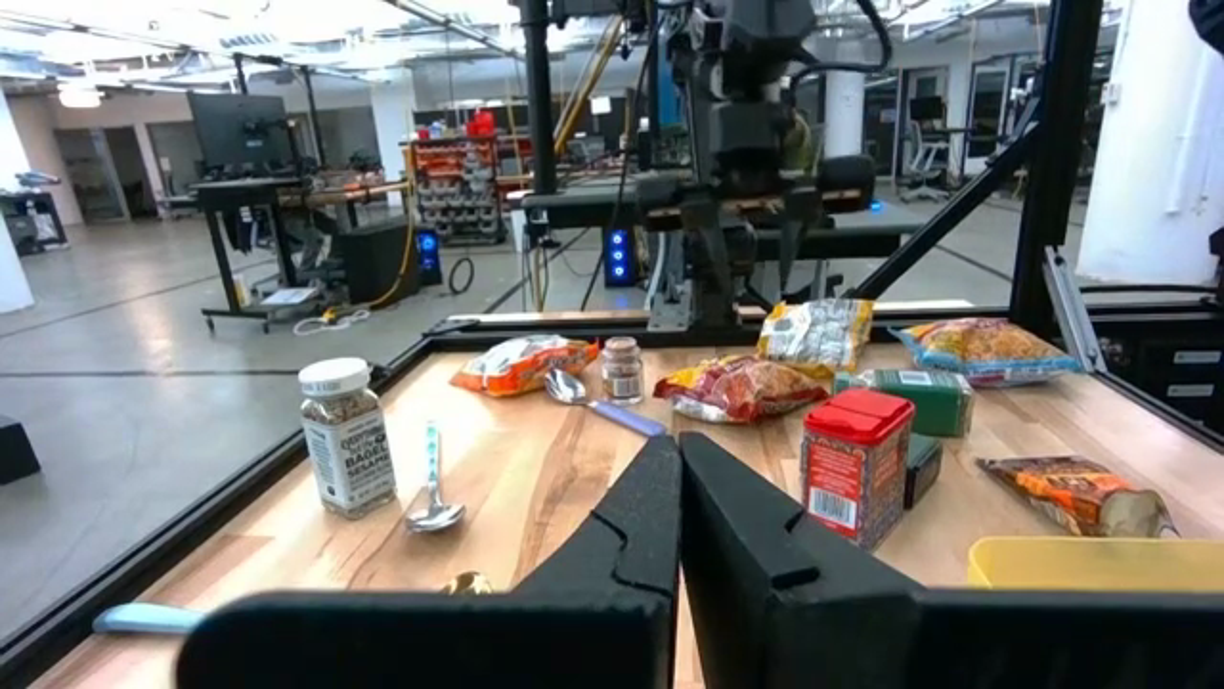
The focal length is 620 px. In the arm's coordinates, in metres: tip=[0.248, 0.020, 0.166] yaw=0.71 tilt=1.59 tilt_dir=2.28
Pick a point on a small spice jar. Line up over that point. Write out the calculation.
Small spice jar: at (341, 412)
Where the gripper would land: below the picture
Gap right in the picture ≈ -0.212 m
Gap up in the picture ≈ 0.292 m
Picture right, in the arm's axes = (cos(yaw), sin(yaw)) = (cos(0.71), sin(0.71)) = (0.758, 0.652)
Picture up, in the arm's axes = (-sin(yaw), cos(yaw)) = (-0.652, 0.758)
Move = gap right × picture right + gap up × picture up = -0.212 × (0.758, 0.652) + 0.292 × (-0.652, 0.758) = (-0.351, 0.083) m
Target = tip + move = (0.248, 0.020) + (-0.351, 0.083) = (-0.103, 0.103) m
Distance to move = √((-0.351)² + 0.083²) = 0.361 m
Lined up to begin with (within 0.02 m)? 0.361 ≥ 0.02, so no
